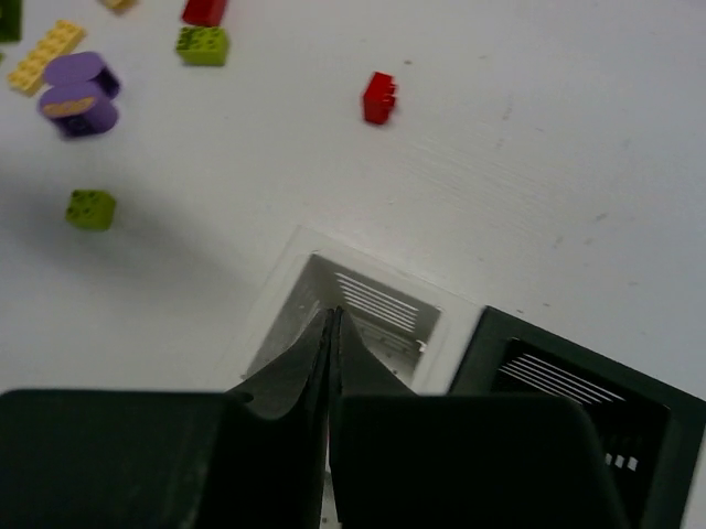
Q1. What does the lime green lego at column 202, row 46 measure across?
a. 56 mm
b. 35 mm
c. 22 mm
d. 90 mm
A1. b

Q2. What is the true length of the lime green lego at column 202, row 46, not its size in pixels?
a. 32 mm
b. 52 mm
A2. b

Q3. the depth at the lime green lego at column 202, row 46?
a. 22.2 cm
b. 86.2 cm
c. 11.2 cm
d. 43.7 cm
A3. d

